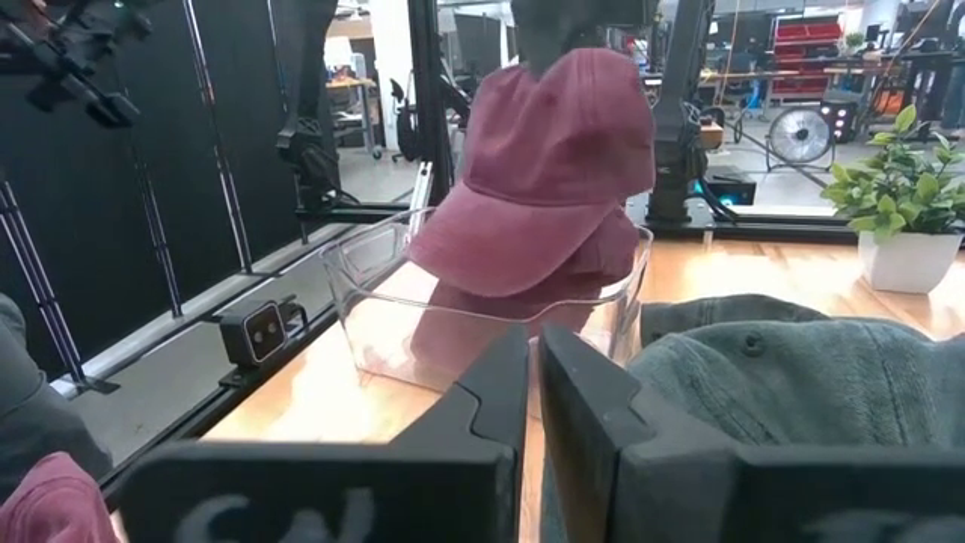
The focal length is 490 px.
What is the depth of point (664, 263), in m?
0.648
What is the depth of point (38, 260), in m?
1.850
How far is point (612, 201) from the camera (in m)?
0.347
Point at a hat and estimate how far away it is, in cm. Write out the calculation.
Pixel: (561, 127)
Edges: (494, 296), (605, 50)
Apparent span = √((605 − 494)² + (296 − 50)²) = 270 px
True span ≈ 18.6 cm
Depth = focal length × true span / apparent span = 490 × 18.6 / 270 = 33.8 cm
